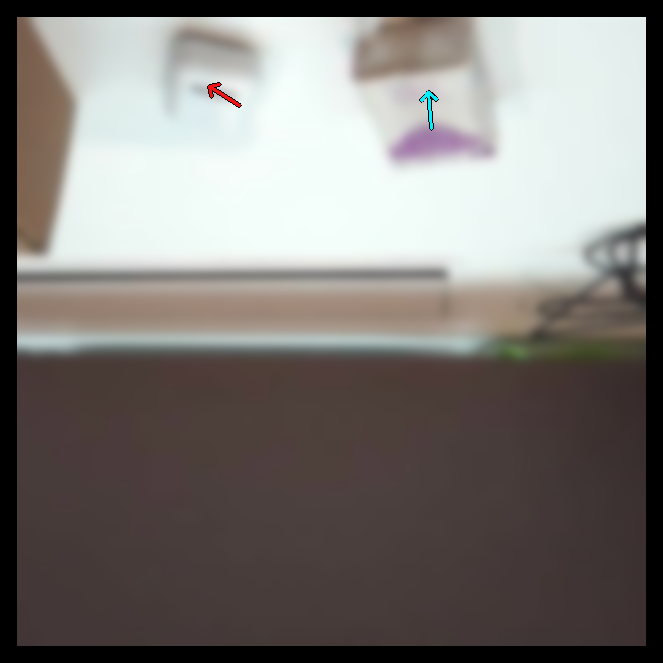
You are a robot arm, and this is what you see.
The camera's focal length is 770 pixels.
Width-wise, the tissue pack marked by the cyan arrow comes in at 2.1 inches.
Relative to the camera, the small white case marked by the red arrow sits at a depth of 13.5 inches.
